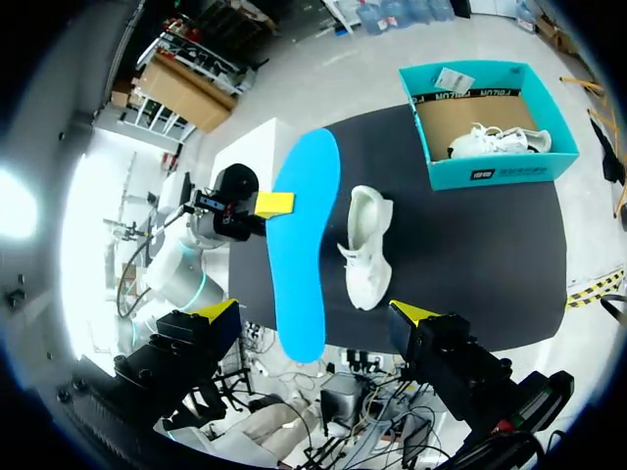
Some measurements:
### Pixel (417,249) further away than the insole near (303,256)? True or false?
True

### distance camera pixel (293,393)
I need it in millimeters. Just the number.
1452

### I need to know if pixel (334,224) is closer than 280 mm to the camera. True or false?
False

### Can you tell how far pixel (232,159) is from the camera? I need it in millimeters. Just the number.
711

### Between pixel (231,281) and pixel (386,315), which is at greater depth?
pixel (231,281)

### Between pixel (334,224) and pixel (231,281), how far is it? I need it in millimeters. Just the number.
541

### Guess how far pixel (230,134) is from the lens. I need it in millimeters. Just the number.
2660

